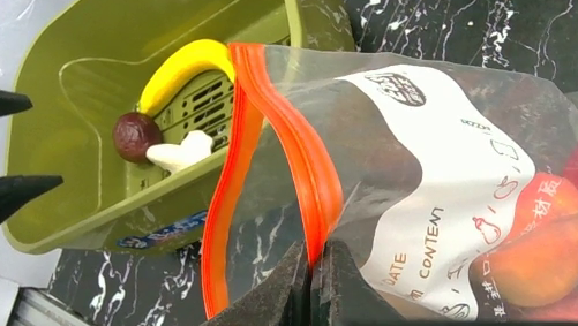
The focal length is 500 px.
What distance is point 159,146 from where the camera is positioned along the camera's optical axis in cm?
60.1

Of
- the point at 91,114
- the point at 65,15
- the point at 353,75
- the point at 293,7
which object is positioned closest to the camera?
the point at 353,75

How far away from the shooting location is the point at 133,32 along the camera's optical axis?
0.615 m

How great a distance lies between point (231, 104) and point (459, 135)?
0.446 meters

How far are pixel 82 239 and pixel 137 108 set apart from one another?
0.266 m

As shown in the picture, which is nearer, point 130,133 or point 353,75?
point 353,75

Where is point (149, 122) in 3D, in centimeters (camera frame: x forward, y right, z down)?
(63.1, -16.7, -4.8)

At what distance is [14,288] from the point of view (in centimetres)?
77.5

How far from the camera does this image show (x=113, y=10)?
0.586m

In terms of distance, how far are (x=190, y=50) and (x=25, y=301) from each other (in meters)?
0.465

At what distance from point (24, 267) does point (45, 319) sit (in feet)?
0.304

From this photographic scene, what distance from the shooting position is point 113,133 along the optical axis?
628 millimetres

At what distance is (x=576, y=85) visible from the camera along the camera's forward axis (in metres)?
0.393

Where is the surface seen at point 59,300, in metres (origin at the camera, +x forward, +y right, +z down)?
(0.730, -0.321, 0.195)

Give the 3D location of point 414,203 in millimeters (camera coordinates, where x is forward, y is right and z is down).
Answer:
(165, 43, 14)

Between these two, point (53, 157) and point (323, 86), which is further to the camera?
point (53, 157)

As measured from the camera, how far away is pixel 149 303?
616 millimetres

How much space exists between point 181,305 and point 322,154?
1.607 ft

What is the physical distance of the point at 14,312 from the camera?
781 mm

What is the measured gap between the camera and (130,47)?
0.636 m

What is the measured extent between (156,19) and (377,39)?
256mm

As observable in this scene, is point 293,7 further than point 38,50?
No

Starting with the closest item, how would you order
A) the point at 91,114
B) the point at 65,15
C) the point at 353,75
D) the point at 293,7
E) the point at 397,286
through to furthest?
the point at 397,286, the point at 353,75, the point at 293,7, the point at 65,15, the point at 91,114
